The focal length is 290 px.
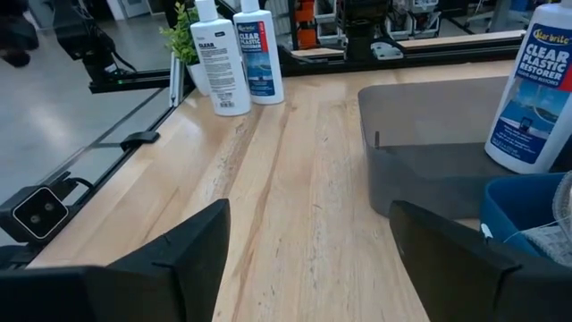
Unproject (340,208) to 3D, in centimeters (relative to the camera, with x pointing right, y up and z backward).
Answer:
(5.4, -4.7, -29.8)

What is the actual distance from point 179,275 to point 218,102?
1.498ft

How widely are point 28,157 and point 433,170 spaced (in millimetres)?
2876

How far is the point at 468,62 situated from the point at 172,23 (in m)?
0.576

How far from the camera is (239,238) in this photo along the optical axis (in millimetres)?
283

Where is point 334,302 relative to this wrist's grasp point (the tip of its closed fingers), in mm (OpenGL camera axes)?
(26, -88, -111)

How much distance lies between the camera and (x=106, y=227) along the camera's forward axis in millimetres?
319

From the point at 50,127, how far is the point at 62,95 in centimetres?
91.4

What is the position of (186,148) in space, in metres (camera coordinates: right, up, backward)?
(-0.151, 0.023, -0.435)

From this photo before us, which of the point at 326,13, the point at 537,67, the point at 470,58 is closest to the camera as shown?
the point at 537,67

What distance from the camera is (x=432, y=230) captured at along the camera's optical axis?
0.082 m

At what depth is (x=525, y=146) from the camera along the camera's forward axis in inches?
11.12

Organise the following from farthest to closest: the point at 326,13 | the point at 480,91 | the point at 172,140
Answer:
the point at 326,13 → the point at 172,140 → the point at 480,91

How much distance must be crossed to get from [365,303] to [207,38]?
0.399 m

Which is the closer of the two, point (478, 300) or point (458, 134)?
point (478, 300)

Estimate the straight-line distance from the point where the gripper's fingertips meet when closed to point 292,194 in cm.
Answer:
21.5

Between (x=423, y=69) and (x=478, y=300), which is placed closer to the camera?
(x=478, y=300)

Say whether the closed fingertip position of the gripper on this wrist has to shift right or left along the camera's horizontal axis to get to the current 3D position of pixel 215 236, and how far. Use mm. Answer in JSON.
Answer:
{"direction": "left", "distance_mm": 32}

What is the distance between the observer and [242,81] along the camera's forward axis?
477 mm

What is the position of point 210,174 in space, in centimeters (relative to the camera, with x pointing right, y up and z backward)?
(-9.9, -1.5, -37.3)

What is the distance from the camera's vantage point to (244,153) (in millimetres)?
404

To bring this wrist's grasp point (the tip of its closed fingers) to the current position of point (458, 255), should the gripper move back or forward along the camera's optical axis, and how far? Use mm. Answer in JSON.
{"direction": "back", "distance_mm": 37}

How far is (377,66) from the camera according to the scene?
1.912ft

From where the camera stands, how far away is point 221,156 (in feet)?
1.335

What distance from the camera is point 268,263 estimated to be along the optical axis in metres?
0.257

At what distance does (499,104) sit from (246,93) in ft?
1.159
